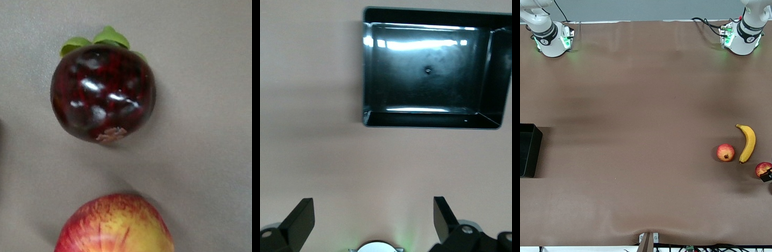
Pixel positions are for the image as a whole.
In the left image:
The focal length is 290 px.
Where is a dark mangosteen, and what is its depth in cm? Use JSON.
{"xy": [103, 92], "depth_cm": 14.9}
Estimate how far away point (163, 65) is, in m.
0.20
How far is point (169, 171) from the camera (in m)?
0.21
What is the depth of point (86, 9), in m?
0.19
